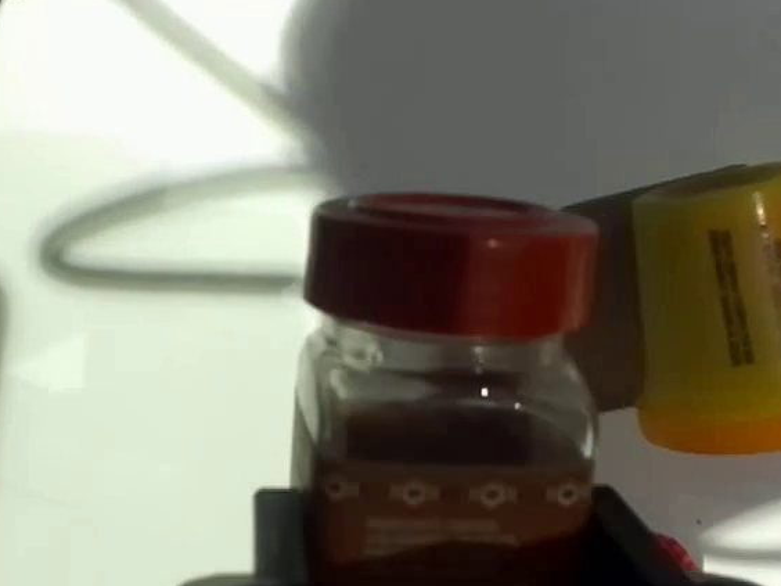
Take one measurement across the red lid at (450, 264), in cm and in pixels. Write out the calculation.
Actual span ≈ 4.0 cm
Edges: (311, 252), (591, 277)
Span in the image = √((591 - 311)² + (277 - 252)²) = 281 px
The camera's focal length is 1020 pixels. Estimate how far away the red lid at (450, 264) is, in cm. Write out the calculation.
Depth = focal length · actual span / span in the image = 1020 · 4.0 / 281 = 14.5 cm
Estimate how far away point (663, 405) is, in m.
0.232
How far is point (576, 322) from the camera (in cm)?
14.8
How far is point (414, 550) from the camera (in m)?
0.147
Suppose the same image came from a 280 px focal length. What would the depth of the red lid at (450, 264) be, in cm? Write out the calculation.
Depth = focal length · actual span / span in the image = 280 · 4.0 / 281 = 4.0 cm
